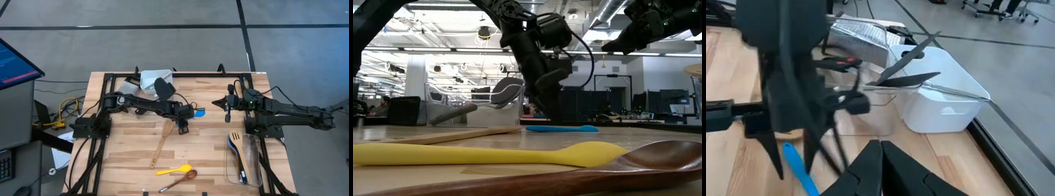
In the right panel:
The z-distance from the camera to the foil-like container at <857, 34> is fifty-eight centimetres.
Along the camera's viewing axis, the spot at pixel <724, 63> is forty-eight centimetres out.
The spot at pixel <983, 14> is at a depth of four hundred ninety-seven centimetres.
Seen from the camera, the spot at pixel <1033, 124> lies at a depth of two hundred thirty-one centimetres.
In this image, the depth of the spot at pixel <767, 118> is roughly twenty-five centimetres.
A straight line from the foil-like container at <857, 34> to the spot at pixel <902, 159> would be fifty-two centimetres long.
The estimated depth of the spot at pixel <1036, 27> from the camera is four hundred ninety-nine centimetres.
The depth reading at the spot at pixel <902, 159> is eight centimetres.
